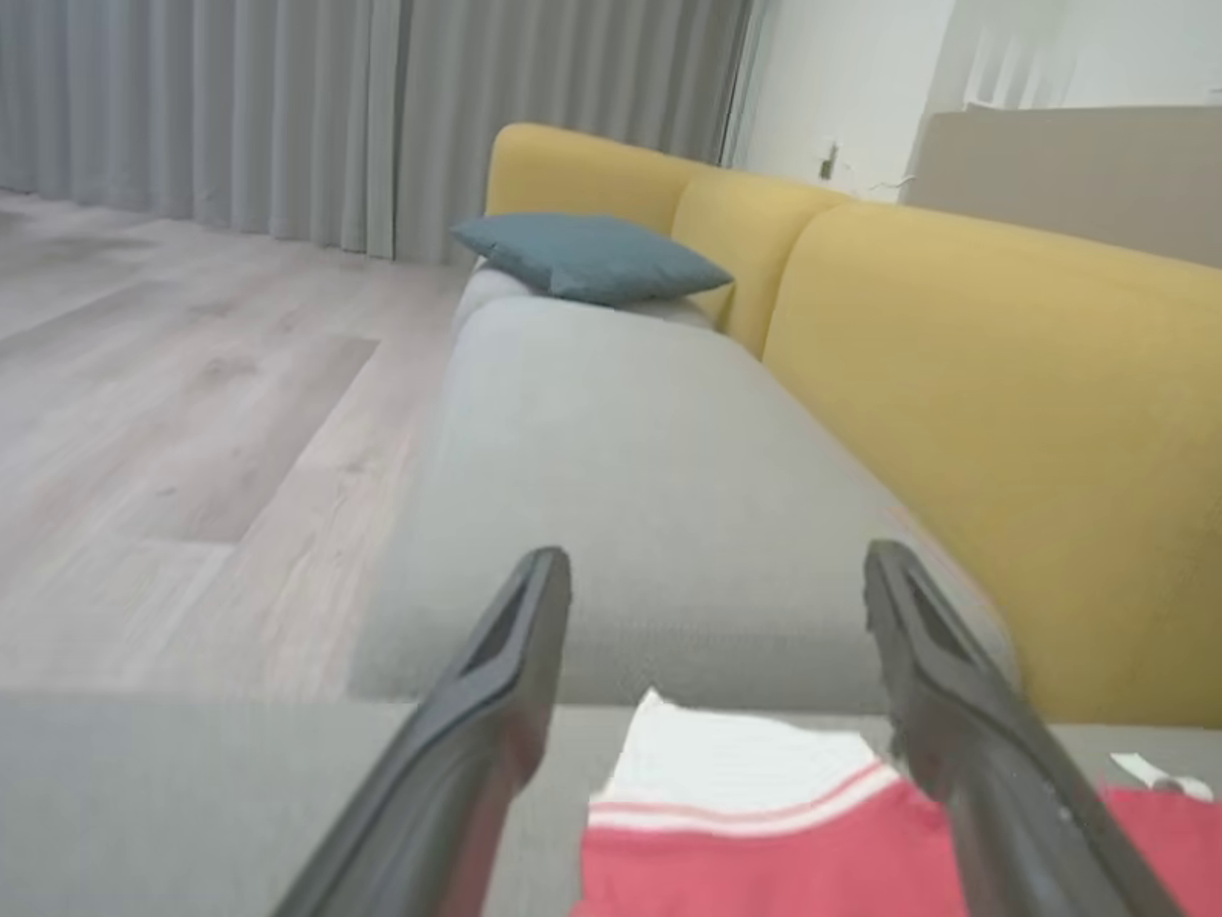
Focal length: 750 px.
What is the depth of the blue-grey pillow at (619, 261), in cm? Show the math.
Actual span ≈ 58.4 cm
Edge pixels: (467, 246), (727, 272)
Span in the image = √((727 − 467)² + (272 − 246)²) = 261 px
Distance = focal length × actual span / span in the image = 750 × 58.4 / 261 = 167.8 cm
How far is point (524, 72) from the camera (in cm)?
316.4
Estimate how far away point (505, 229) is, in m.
1.661
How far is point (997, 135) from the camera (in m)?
1.438
